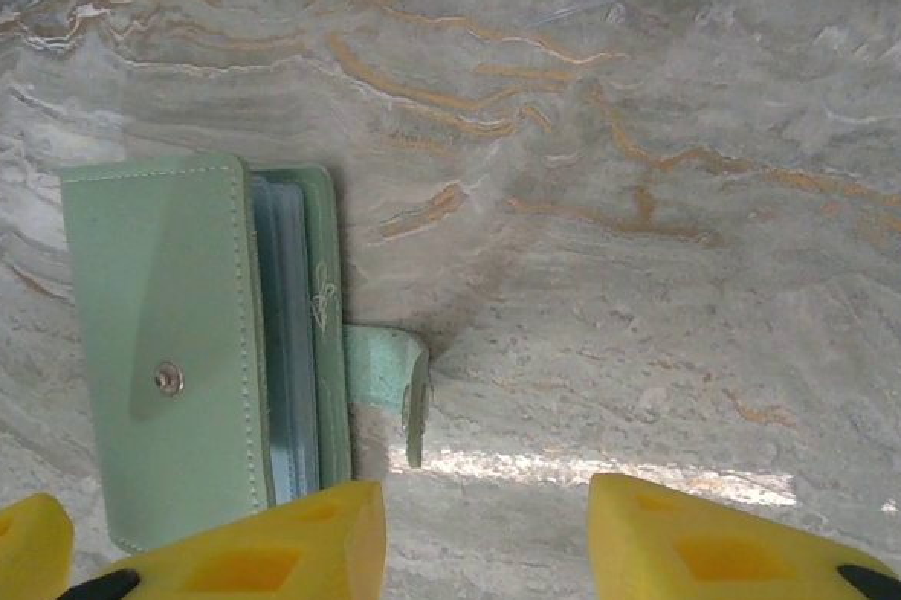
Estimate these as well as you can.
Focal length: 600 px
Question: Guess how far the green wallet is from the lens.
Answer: 5.4 inches from the camera.

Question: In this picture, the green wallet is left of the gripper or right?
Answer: Easy: left.

